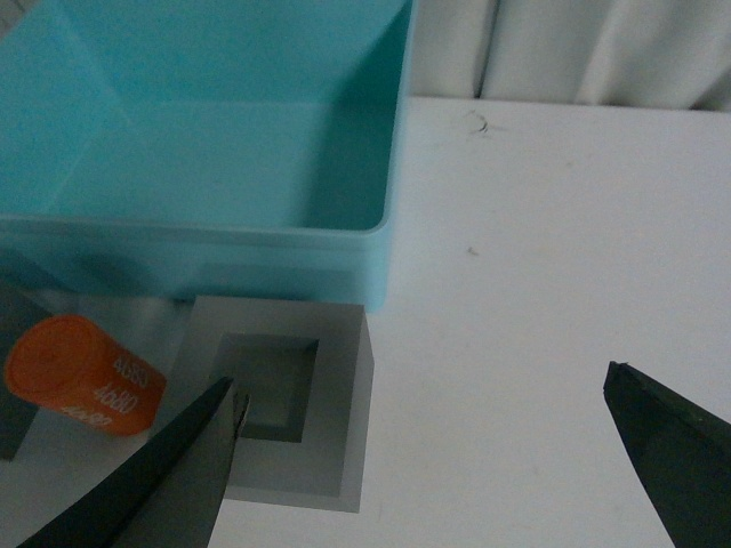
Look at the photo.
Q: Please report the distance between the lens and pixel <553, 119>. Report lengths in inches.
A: 16.1
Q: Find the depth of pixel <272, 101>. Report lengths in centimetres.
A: 43.9
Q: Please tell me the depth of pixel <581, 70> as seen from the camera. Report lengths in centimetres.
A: 38.3
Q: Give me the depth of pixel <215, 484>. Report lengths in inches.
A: 3.5
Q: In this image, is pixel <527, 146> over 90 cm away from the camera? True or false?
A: False.
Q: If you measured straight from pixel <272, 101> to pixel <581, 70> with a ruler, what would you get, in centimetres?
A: 28.0
